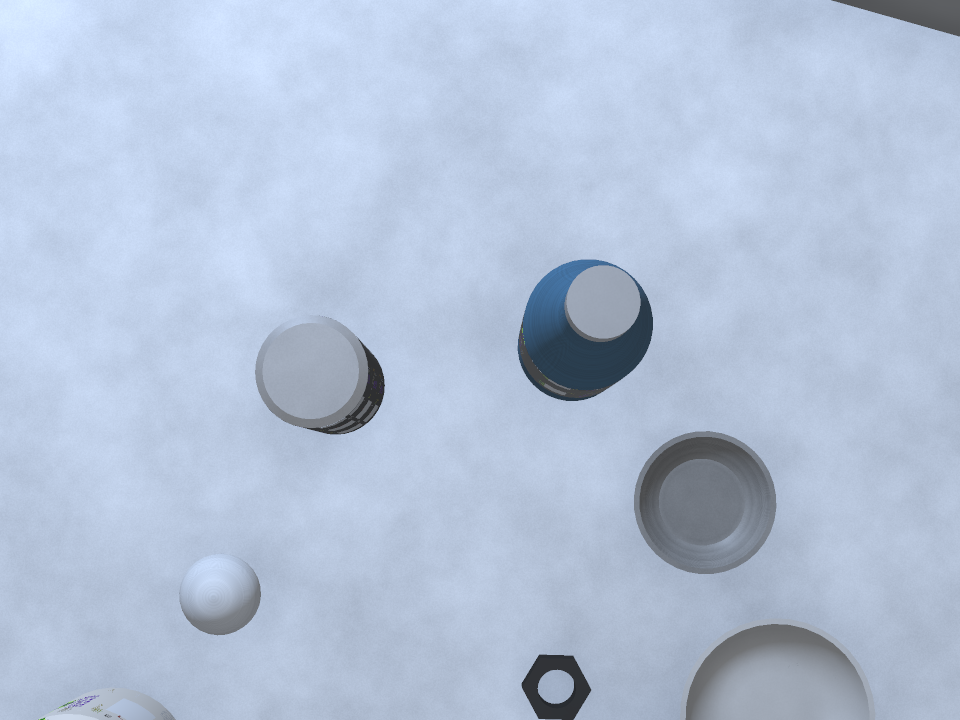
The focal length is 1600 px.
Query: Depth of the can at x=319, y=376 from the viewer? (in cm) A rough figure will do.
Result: 74 cm
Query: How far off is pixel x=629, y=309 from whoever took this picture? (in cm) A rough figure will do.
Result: 65 cm
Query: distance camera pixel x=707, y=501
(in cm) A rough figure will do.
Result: 87 cm
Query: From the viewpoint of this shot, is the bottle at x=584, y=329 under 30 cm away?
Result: no
